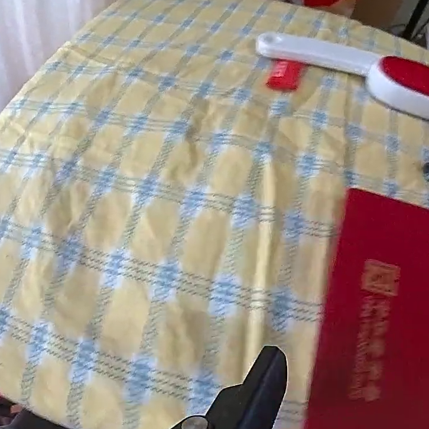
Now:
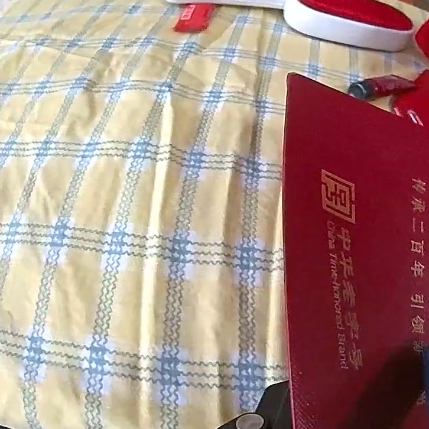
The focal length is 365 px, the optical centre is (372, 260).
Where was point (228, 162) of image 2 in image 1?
[324, 231]
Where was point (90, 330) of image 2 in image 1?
[197, 366]
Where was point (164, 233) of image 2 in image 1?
[268, 289]
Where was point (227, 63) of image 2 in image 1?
[318, 129]
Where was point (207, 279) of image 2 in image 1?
[306, 333]
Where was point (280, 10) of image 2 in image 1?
[363, 78]
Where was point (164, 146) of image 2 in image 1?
[267, 208]
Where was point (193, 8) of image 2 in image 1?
[285, 65]
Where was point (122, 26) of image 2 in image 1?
[215, 73]
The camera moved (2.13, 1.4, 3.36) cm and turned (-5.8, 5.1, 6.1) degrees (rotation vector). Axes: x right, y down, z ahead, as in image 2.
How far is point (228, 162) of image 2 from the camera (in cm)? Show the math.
Match in image 1: (324, 231)
Lens distortion: too large to triangulate
Depth ~ 15.8 cm
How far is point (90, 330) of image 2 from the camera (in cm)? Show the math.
Match in image 1: (197, 366)
Lens distortion: too large to triangulate
Depth ~ 10.4 cm
